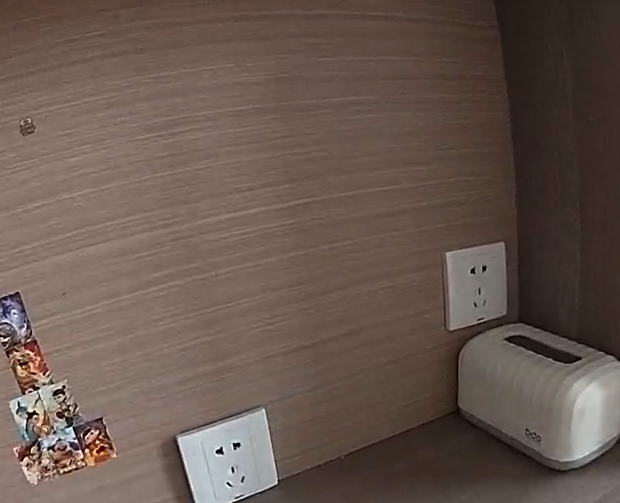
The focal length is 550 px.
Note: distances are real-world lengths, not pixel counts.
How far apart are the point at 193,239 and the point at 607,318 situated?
1.328 ft

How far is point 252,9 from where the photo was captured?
0.438m

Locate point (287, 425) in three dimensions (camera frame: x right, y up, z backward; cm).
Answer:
(-2.1, -16.4, -49.7)

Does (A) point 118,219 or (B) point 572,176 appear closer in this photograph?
(A) point 118,219

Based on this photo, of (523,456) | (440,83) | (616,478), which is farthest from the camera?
(440,83)

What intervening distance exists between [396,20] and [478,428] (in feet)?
1.413

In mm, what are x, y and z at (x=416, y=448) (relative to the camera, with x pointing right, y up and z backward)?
(111, -199, -527)

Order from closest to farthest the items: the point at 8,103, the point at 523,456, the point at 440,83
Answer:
the point at 8,103
the point at 523,456
the point at 440,83

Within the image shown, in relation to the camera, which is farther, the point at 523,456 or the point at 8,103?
the point at 523,456

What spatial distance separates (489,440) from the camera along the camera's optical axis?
0.522m

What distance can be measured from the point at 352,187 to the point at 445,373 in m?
0.232

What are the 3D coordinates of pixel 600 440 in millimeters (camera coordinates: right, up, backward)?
(281, -166, -446)

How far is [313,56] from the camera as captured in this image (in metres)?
0.466

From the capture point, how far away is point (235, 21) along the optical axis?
433mm

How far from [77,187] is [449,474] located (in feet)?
1.359

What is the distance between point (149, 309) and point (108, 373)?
6.4 cm

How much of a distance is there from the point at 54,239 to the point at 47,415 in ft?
0.475

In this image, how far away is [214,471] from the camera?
0.458 meters

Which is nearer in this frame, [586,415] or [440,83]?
[586,415]

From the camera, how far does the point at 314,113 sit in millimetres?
474

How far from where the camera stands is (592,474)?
0.436 m

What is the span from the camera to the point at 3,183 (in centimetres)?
36.9

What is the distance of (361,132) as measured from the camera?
1.628 ft
